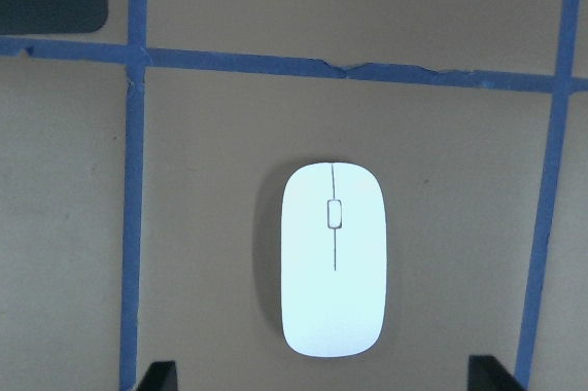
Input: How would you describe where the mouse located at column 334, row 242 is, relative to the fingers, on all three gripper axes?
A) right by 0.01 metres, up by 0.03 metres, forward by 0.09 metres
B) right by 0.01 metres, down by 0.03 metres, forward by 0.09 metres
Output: A) right by 0.01 metres, up by 0.03 metres, forward by 0.09 metres
